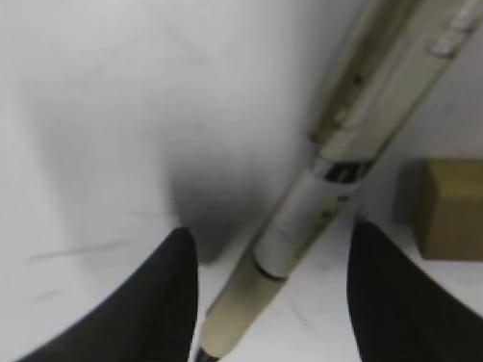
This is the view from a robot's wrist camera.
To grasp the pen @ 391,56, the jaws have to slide right.
